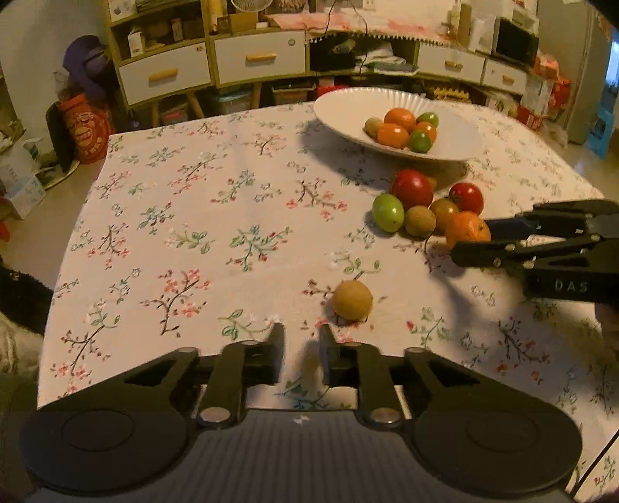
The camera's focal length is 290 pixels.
Is the breadth of the small yellow fruit at x=353, y=299 smaller than 5 centimetres?
(A) No
(B) Yes
=> B
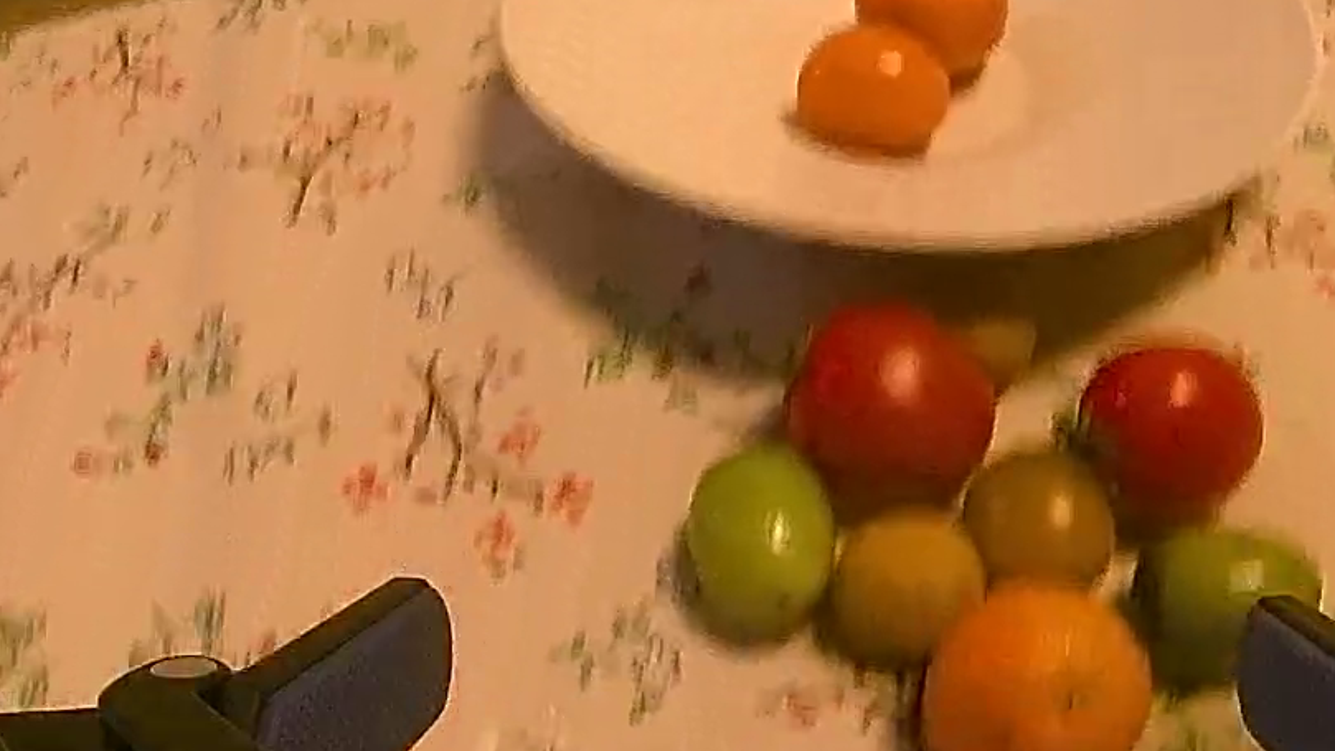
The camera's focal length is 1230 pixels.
Is the breadth of the smaller tangerine at x=877, y=91 smaller than 5.8 centimetres?
(A) No
(B) Yes
=> B
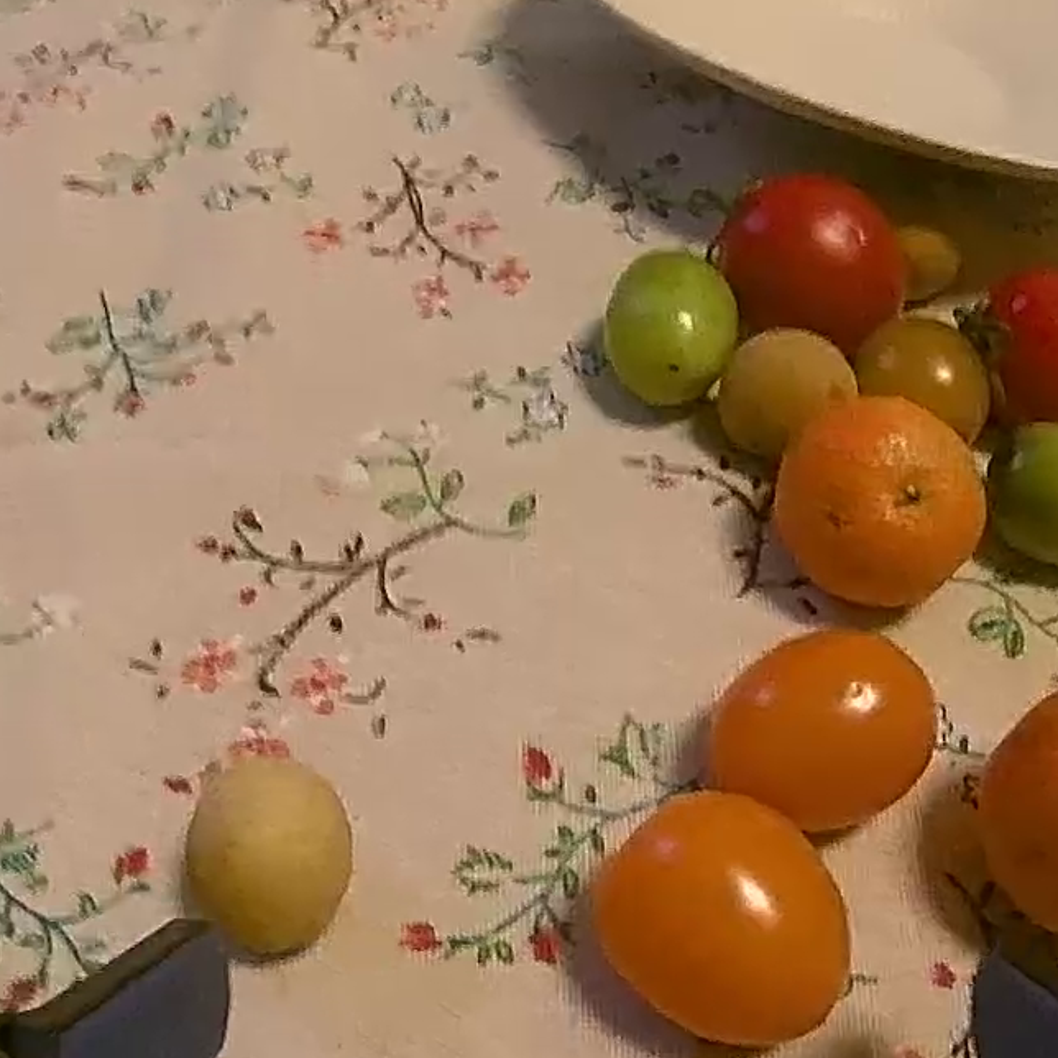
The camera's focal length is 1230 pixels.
Is the breadth of the orange fruit at x=876, y=506 smaller than 1 centimetre?
(A) No
(B) Yes
=> A
